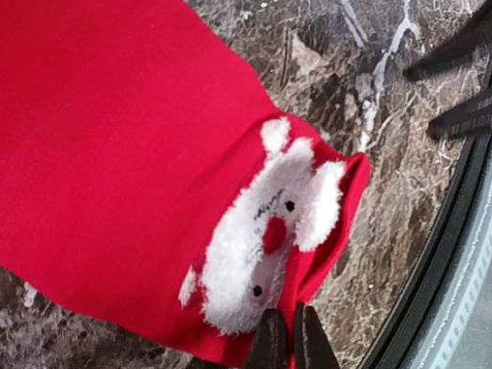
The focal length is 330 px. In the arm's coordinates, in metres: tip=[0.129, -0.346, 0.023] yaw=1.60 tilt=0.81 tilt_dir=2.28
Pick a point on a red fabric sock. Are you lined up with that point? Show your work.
Red fabric sock: pixel (142, 160)
Spot straight below the gripper: (269, 307)
Error right in the image ≈ -0.039 m
Error up in the image ≈ 0.047 m
Image right, in the arm's axes = (cos(yaw), sin(yaw)) = (cos(1.60), sin(1.60)) = (-0.029, 1.000)
Image up, in the arm's axes = (-sin(yaw), cos(yaw)) = (-1.000, -0.029)
Move = error right × image right + error up × image up = -0.039 × (-0.029, 1.000) + 0.047 × (-1.000, -0.029) = (-0.046, -0.040) m
Goal = tip + move = (0.129, -0.346) + (-0.046, -0.040) = (0.083, -0.386) m
Distance to move = √((-0.046)² + (-0.040)²) = 0.061 m
Lined up (within 0.02 m)? 0.061 ≥ 0.02, so no
